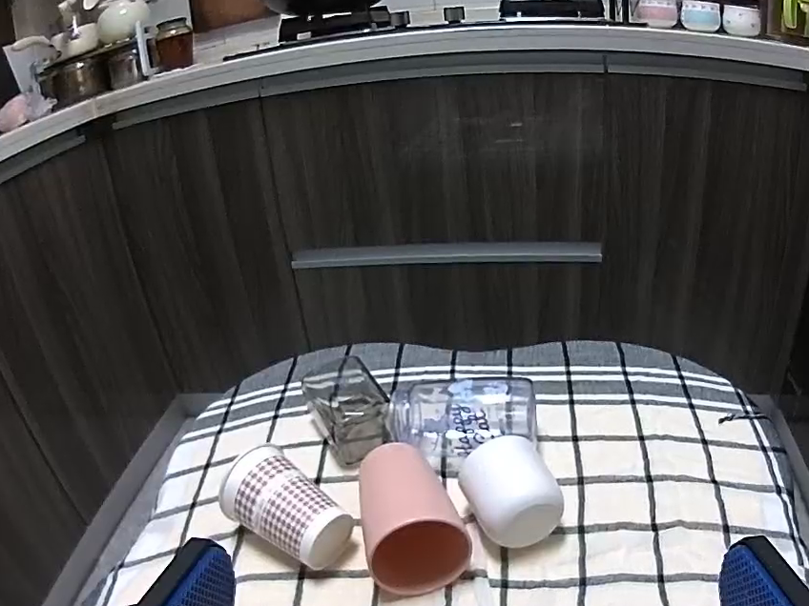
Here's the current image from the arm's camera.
1. To place the white cup located at column 512, row 495 at the patterned paper cup located at column 268, row 495, which direction across the image would it travel, left or right? Answer in JSON.
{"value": "left"}
2. Measured from the camera's view, what's the offset of the white cup located at column 512, row 495 from the pink cup located at column 417, row 543 in left/right, up/down and forward/back? [mm] Count right and up and forward as positive. Answer in JSON.
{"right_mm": 69, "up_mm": 39, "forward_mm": -10}
3. Robot gripper fingers open to 150 mm: is the pink cup located at column 417, row 543 narrow enough to fit between them? Answer in JSON.
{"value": true}
